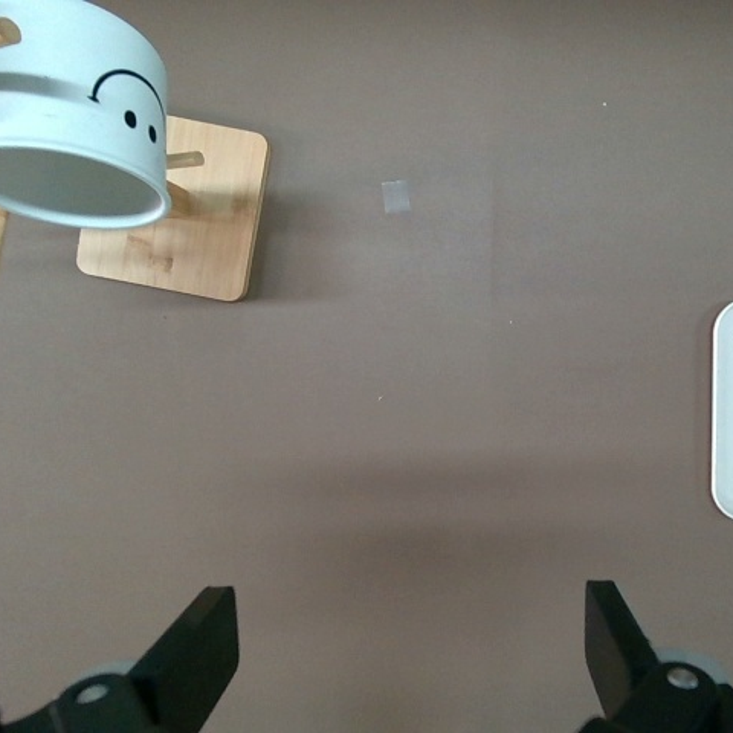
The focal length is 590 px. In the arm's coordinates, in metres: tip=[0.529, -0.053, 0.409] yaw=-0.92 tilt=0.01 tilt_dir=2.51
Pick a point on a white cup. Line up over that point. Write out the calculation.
White cup: at (69, 148)
Going straight down, the gripper lands at: (445, 398)
Error right in the image ≈ -0.167 m
Error up in the image ≈ 0.160 m
Image right, in the arm's axes = (cos(yaw), sin(yaw)) = (cos(-0.92), sin(-0.92)) = (0.606, -0.796)
Image up, in the arm's axes = (-sin(yaw), cos(yaw)) = (0.796, 0.606)
Move = error right × image right + error up × image up = -0.167 × (0.606, -0.796) + 0.160 × (0.796, 0.606) = (0.026, 0.230) m
New position = tip + move = (0.529, -0.053) + (0.026, 0.230) = (0.555, 0.177) m
Length of the move = √(0.026² + 0.230²) = 0.231 m
Lined up before the move (within 0.02 m)? 0.231 ≥ 0.02, so no
